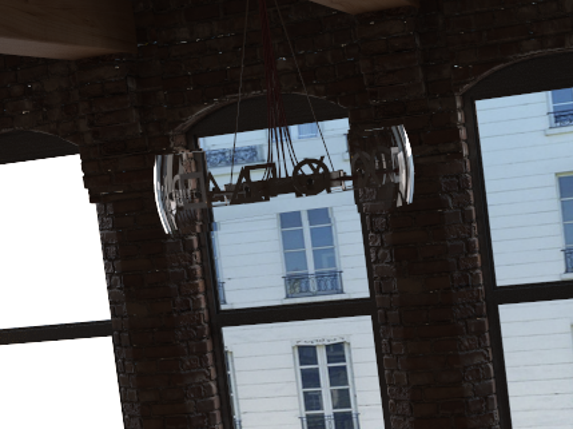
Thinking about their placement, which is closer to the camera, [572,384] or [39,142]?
[572,384]

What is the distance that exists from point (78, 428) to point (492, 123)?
2827 millimetres

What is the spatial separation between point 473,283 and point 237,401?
4.75 ft

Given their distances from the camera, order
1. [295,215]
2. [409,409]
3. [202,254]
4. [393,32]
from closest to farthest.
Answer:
[295,215], [393,32], [409,409], [202,254]

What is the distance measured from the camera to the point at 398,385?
19.3 ft

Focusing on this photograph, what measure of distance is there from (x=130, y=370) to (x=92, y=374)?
339 millimetres

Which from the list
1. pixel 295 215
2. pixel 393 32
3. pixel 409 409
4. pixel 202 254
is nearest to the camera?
pixel 295 215

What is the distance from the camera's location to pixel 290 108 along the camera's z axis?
19.8ft

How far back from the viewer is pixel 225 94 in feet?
19.5

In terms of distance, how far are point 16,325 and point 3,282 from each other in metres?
0.25

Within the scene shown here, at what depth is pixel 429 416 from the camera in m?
5.80

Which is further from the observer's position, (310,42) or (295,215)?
(310,42)

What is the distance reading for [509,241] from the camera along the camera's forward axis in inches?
229

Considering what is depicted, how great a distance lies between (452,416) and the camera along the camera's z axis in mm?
5767

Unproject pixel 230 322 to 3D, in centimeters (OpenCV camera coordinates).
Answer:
(-30, 57, 624)

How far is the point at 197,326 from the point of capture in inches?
244

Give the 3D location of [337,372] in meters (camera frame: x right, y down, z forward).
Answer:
(0.26, 0.81, 6.10)

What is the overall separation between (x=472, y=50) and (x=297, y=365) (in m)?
1.86

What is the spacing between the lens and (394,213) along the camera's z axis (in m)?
5.76

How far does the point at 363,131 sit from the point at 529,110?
2.53 meters

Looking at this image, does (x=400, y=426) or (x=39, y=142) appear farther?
(x=39, y=142)

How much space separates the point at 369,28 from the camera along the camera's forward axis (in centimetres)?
551

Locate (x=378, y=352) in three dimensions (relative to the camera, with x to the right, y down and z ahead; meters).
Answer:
(0.47, 0.70, 6.02)
